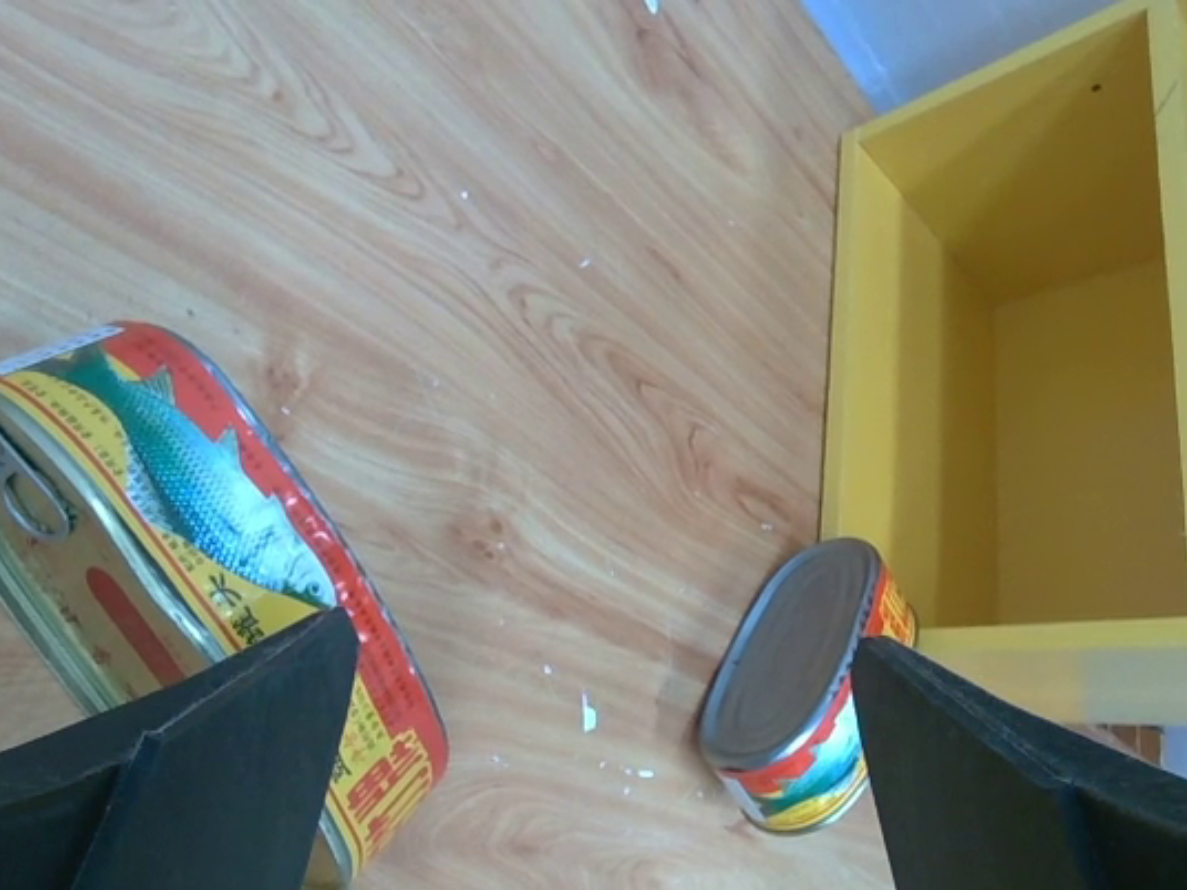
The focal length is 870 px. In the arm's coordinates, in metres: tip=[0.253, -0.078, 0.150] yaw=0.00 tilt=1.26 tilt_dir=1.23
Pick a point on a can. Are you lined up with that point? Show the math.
Can: pixel (131, 510)
Where the gripper would land if lowered straight down: (364, 669)
Offset right in the image ≈ -0.055 m
Offset up in the image ≈ 0.026 m
Image right, in the arm's axes = (cos(yaw), sin(yaw)) = (cos(0.00), sin(0.00)) = (1.000, 0.000)
Image up, in the arm's axes = (-sin(yaw), cos(yaw)) = (0.000, 1.000)
Move = offset right * image right + offset up * image up = -0.055 * (1.000, 0.000) + 0.026 * (0.000, 1.000) = (-0.055, 0.026) m
New position = tip + move = (0.253, -0.078) + (-0.055, 0.026) = (0.198, -0.052) m
Distance to move = sqrt((-0.055)^2 + 0.026^2) = 0.061 m
Lined up (within 0.02 m)? 0.061 >= 0.02, so no
